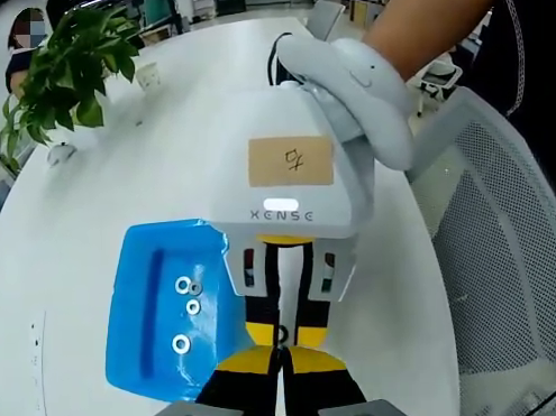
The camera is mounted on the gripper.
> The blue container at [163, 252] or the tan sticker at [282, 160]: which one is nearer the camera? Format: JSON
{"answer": "tan sticker"}
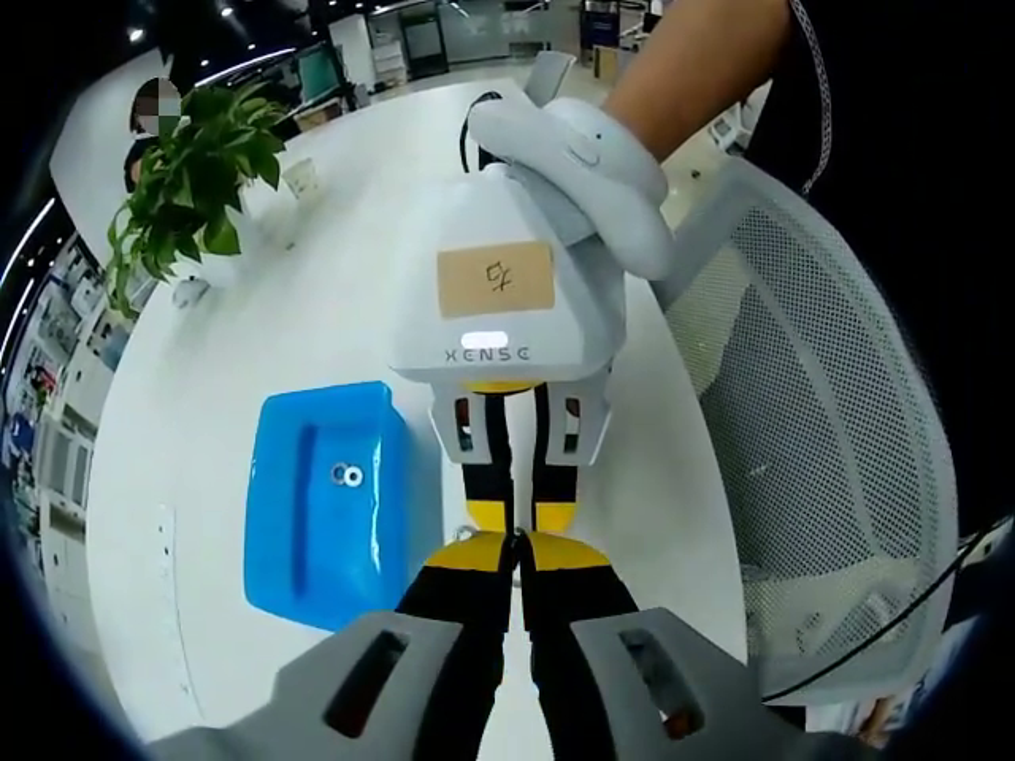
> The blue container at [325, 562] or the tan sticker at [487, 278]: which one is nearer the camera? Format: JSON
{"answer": "tan sticker"}
